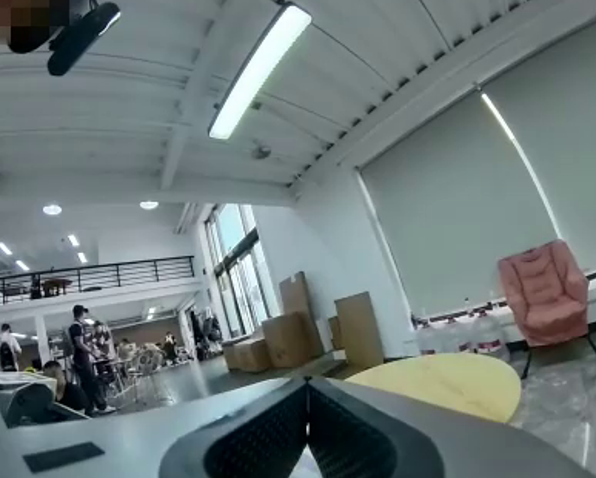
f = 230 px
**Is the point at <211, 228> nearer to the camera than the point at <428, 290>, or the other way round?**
point at <428, 290>

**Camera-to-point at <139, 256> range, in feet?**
13.1

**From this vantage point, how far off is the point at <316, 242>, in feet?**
10.2

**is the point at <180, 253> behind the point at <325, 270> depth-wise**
Yep

